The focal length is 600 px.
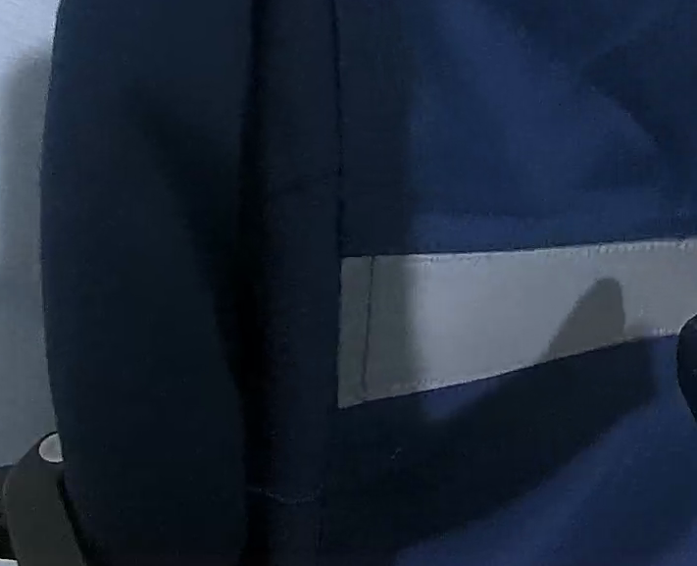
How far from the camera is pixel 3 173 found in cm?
15.1

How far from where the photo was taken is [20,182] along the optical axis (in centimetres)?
15.4

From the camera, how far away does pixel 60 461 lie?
79 millimetres

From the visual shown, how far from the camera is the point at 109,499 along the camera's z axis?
7.7cm

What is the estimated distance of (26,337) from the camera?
0.153 metres

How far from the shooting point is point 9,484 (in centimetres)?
7.2

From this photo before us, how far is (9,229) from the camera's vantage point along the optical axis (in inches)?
5.98

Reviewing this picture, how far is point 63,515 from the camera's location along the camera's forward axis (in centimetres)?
6.8
